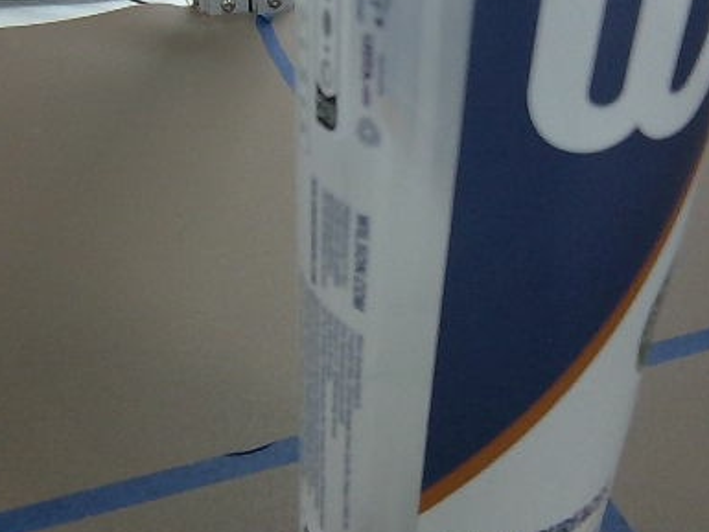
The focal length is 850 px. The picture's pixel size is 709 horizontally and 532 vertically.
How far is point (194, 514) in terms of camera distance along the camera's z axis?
26.5 centimetres

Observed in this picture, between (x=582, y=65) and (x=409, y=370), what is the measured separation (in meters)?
0.062

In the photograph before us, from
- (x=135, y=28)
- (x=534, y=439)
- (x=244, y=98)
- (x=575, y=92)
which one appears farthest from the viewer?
(x=135, y=28)

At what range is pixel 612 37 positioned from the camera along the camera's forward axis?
0.357 feet

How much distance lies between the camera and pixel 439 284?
0.136 metres

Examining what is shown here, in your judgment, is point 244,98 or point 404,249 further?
point 244,98

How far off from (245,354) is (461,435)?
177 mm

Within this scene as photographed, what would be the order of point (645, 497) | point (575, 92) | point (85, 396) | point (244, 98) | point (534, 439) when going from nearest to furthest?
point (575, 92)
point (534, 439)
point (645, 497)
point (85, 396)
point (244, 98)

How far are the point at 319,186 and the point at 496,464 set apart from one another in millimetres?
61

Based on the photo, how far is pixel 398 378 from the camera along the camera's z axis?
0.152m

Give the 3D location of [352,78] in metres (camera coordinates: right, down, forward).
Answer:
(0.000, -0.028, 0.125)

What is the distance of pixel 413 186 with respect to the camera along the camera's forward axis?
0.419 feet

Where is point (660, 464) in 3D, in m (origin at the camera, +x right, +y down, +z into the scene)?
(0.100, 0.065, 0.283)

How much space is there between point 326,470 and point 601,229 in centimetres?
8.5

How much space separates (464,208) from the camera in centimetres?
12.6

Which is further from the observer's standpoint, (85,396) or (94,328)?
(94,328)

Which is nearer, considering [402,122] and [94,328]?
[402,122]

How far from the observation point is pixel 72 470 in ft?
0.911

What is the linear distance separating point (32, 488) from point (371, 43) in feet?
0.687

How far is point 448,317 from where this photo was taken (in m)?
0.139

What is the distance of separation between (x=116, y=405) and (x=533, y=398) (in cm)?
19.0

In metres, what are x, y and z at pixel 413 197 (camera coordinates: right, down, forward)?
(0.009, -0.010, 0.129)

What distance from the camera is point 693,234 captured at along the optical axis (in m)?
0.388
